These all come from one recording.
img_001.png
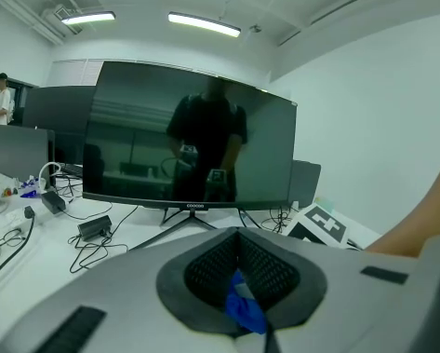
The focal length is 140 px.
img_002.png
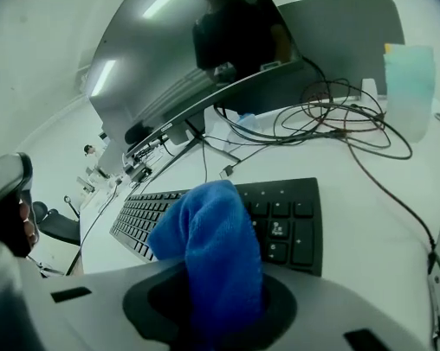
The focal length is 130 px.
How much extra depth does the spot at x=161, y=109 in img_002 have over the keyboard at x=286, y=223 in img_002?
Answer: Roughly 7.5 inches.
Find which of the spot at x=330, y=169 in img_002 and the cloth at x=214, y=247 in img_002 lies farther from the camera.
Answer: The spot at x=330, y=169 in img_002.
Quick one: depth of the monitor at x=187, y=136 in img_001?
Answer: Roughly 13.4 inches.
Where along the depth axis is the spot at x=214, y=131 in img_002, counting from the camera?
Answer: Roughly 12.0 inches.
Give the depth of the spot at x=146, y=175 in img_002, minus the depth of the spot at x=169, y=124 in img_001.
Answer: 6.4 inches.
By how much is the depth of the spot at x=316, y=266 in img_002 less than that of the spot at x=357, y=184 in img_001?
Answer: 35.3 inches.
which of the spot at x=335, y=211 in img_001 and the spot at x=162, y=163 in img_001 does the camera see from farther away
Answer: The spot at x=335, y=211 in img_001.
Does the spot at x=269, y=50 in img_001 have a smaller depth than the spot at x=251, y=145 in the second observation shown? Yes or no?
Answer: No.
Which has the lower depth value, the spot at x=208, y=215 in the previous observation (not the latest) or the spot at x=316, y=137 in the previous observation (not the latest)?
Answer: The spot at x=208, y=215 in the previous observation (not the latest).
